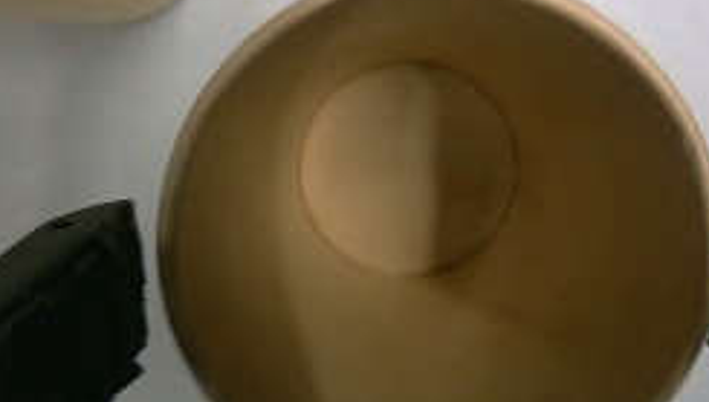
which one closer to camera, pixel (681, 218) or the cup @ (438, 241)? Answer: pixel (681, 218)
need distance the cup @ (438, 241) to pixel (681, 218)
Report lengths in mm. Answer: about 77 mm
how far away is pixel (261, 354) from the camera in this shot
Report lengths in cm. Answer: about 10.3 cm
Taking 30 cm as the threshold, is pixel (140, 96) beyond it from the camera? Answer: no
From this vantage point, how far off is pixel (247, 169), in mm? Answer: about 109 mm
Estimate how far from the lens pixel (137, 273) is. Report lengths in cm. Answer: about 9.0 cm
